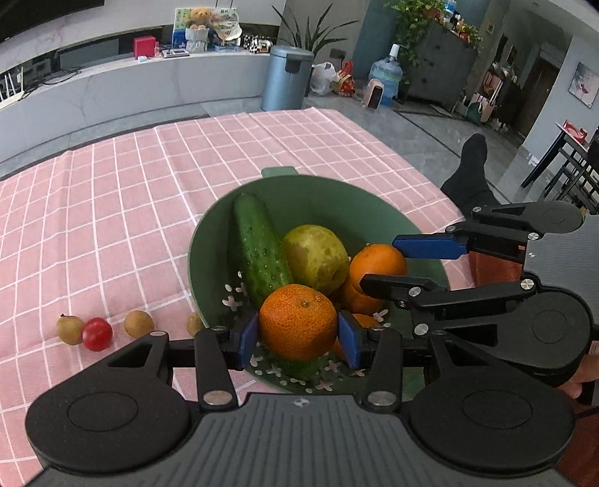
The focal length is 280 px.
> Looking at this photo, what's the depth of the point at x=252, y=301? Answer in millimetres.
About 203 millimetres from the camera.
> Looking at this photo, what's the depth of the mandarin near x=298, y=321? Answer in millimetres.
About 137 millimetres from the camera.
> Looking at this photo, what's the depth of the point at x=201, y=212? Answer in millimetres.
About 300 millimetres from the camera.
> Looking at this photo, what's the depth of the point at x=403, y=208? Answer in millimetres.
About 390 millimetres from the camera.
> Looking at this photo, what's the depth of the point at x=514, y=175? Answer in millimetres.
About 2049 millimetres from the camera.
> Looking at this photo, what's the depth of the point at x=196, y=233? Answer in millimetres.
About 177 millimetres from the camera.
